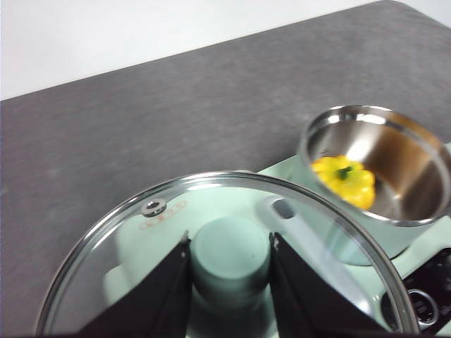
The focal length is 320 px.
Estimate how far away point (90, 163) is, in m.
0.47
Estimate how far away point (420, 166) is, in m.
0.36
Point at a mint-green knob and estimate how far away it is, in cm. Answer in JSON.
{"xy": [230, 254], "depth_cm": 10.7}
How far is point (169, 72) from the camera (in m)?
0.63
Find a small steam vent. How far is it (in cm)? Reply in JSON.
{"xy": [153, 207], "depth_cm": 17.4}
